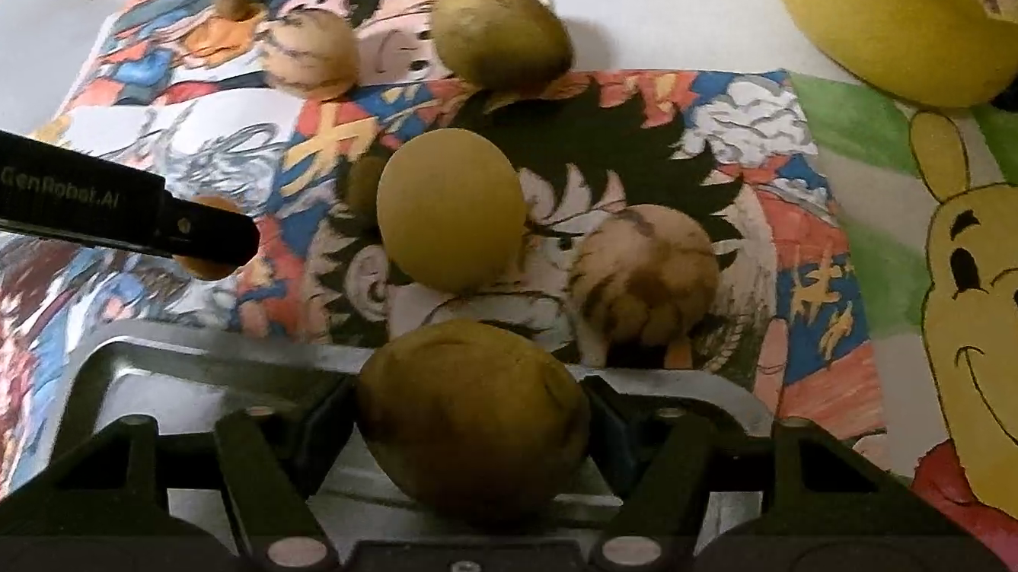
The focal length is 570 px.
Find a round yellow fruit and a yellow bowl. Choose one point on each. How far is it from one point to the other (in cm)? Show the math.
Round yellow fruit: pixel (451, 205), depth ~ 19.8 cm
Yellow bowl: pixel (900, 30), depth ~ 18.8 cm
Gap across the image ~ 21.9 cm
Depth gap = 19.8 - 18.8 = 1.0 cm
Straight-line distance = sqrt(gap across the image**2 + depth gap**2) = sqrt(21.9**2 + 1.0**2) = 21.9 cm
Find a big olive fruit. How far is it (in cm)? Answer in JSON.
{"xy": [471, 420], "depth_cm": 11.8}
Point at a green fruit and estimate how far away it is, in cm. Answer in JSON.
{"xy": [498, 30], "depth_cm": 24.5}
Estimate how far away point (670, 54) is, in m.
0.280
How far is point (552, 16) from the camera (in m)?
0.249
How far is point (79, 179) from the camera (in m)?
0.111
